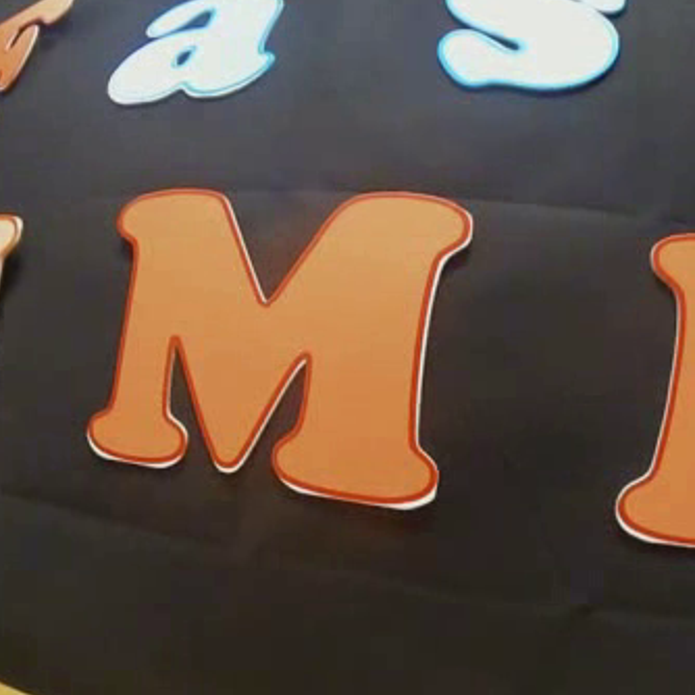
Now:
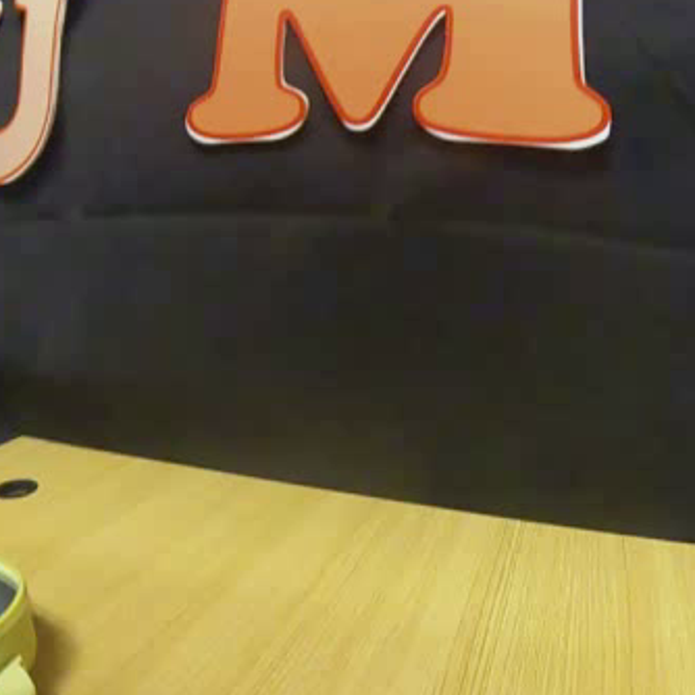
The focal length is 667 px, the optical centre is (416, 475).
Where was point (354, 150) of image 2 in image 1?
[224, 487]
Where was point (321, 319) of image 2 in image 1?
[190, 621]
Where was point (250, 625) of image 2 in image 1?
out of view
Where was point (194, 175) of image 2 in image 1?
[94, 479]
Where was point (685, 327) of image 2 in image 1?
[498, 655]
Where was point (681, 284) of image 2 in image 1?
[494, 619]
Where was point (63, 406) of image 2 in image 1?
out of view
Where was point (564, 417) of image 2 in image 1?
out of view
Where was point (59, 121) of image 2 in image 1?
out of view
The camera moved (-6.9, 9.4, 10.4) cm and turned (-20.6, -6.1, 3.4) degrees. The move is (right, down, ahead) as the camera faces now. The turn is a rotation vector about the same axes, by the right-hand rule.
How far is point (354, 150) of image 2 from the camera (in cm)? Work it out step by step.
In image 1: (224, 487)
Lens distortion: too large to triangulate
Depth by eye ≈ 46.3 cm
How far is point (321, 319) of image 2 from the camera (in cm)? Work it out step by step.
In image 1: (190, 621)
Lens distortion: too large to triangulate
Depth by eye ≈ 55.2 cm
